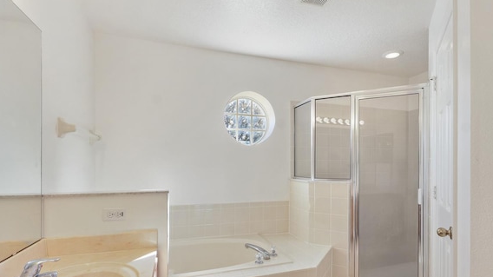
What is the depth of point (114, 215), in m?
1.428
